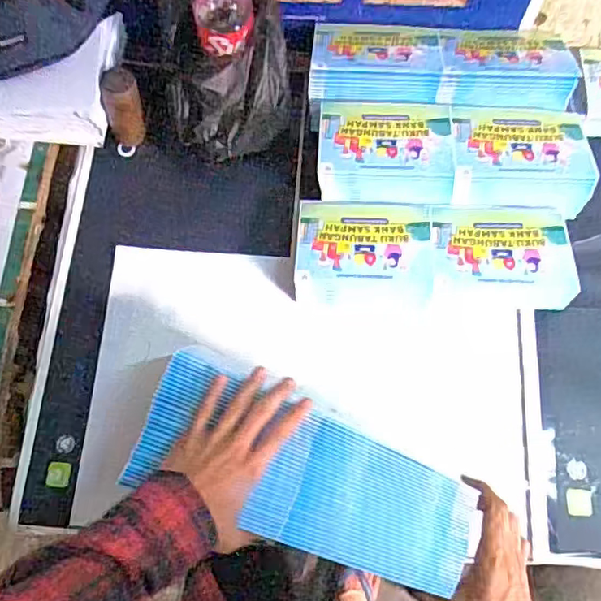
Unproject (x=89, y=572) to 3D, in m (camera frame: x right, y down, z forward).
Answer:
(-0.137, 0.178, 0.368)

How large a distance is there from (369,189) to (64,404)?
42.7 cm

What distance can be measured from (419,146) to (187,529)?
0.470m

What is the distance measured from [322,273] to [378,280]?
2.41 inches

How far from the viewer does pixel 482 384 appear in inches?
24.24

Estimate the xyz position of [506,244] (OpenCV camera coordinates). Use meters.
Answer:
(0.234, -0.064, 0.642)

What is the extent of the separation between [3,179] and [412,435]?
1.906 feet

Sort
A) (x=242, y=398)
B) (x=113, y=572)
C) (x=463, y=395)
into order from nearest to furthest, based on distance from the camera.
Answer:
1. (x=113, y=572)
2. (x=242, y=398)
3. (x=463, y=395)

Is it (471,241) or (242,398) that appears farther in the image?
(471,241)

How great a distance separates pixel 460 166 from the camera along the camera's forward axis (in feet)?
2.073

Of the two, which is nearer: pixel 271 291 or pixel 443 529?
pixel 443 529

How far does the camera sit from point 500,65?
0.665 metres

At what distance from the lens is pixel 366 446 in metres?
0.520

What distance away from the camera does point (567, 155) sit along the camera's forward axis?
63.6 cm

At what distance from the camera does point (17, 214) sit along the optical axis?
685 millimetres

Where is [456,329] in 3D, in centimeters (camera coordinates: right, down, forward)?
(16.9, 3.1, 61.5)

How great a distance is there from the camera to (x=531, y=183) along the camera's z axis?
63.5 cm

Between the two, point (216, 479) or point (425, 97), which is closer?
point (216, 479)

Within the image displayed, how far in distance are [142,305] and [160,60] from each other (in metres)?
0.287

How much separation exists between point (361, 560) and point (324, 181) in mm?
397

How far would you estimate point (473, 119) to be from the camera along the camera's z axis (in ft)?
2.191

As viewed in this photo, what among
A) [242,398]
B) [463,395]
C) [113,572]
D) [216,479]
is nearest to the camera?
[113,572]

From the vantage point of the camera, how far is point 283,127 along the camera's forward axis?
689 mm
